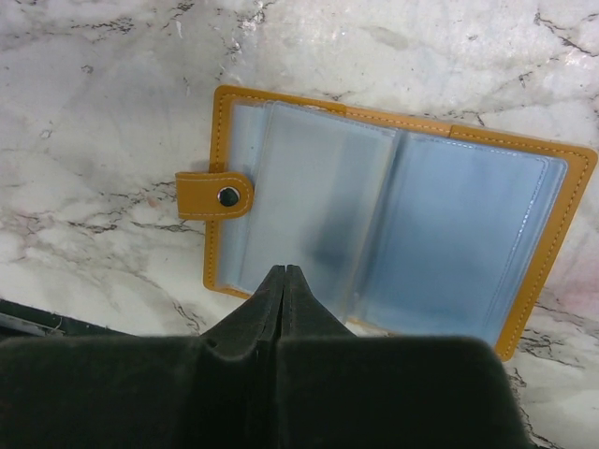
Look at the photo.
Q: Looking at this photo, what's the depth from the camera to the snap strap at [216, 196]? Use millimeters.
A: roughly 163 millimeters
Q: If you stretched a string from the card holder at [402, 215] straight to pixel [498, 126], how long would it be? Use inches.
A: roughly 2.1 inches
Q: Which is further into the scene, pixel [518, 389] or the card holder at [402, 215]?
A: pixel [518, 389]
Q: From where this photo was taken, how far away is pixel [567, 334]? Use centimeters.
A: roughly 17.3 centimeters
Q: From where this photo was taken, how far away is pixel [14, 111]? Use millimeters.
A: roughly 187 millimeters
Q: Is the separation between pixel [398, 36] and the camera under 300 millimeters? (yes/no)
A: yes
